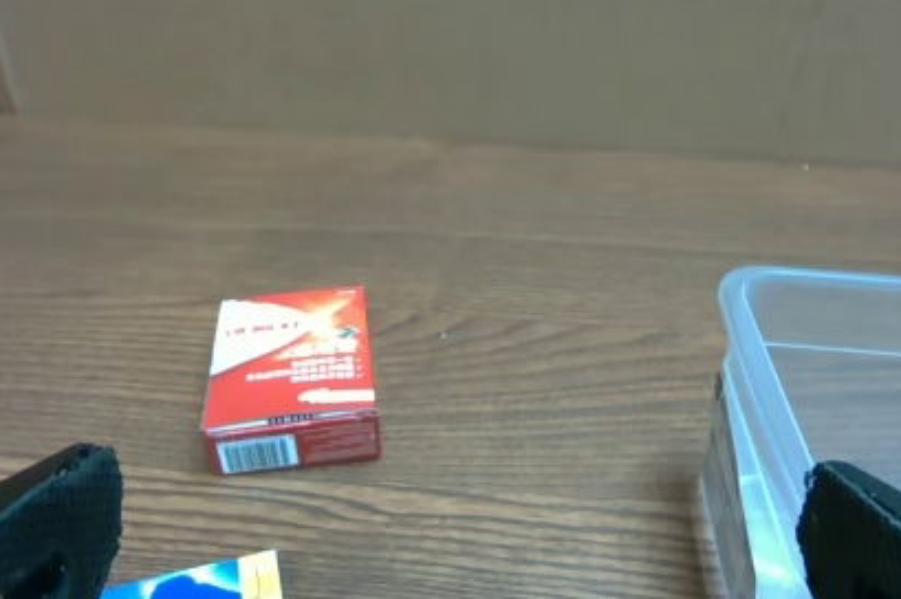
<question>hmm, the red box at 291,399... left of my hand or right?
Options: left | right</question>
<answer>left</answer>
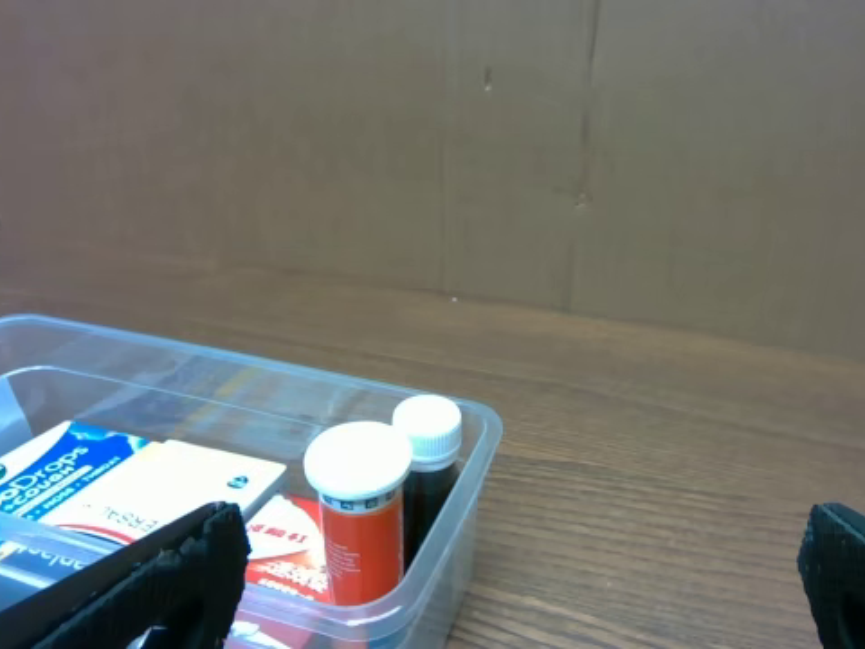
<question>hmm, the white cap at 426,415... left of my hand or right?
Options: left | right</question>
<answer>left</answer>
